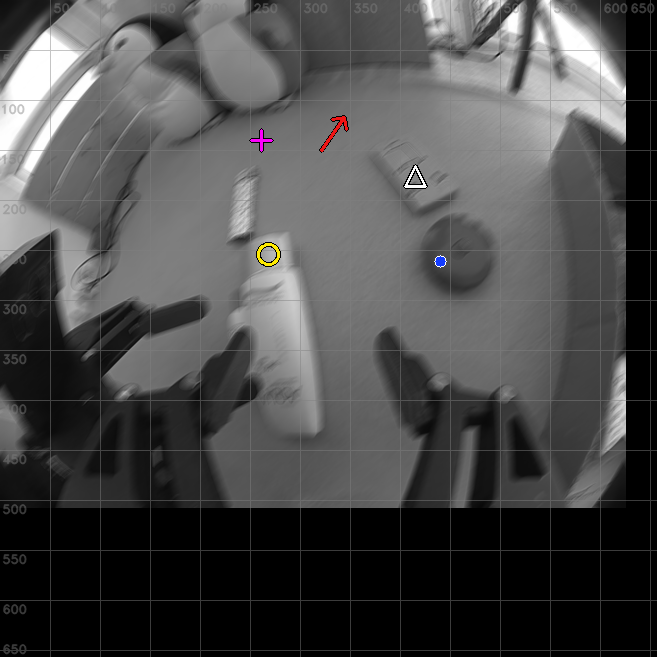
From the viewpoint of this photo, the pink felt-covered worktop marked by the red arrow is 21.6 cm away.
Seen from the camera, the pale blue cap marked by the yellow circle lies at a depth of 16.8 cm.
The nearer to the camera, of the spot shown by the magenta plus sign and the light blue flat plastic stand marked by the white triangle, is the light blue flat plastic stand marked by the white triangle.
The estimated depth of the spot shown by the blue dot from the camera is 13.5 cm.
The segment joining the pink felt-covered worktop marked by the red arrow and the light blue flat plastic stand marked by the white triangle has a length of 11.4 cm.
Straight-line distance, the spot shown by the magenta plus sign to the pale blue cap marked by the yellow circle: 17.1 cm.
